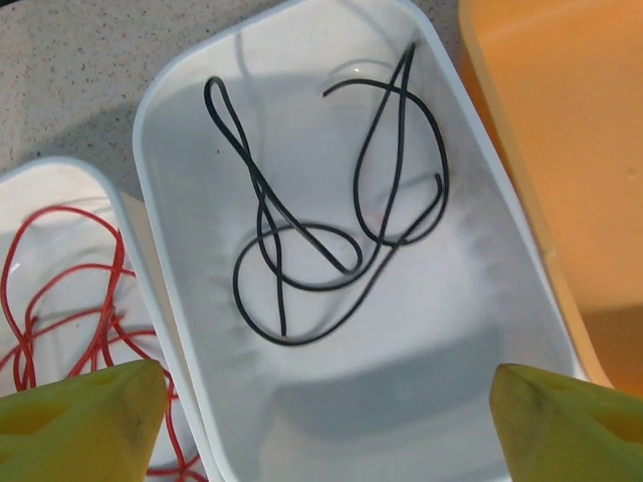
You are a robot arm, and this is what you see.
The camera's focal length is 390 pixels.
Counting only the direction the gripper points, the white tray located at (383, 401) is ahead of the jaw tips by 8.9 cm.
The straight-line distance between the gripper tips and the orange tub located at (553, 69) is 23.5 cm.
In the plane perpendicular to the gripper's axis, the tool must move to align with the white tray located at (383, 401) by 3.2 cm to the right and 10.9 cm down.
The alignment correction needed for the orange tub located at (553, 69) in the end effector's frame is 13.3 cm to the right and 5.9 cm up.
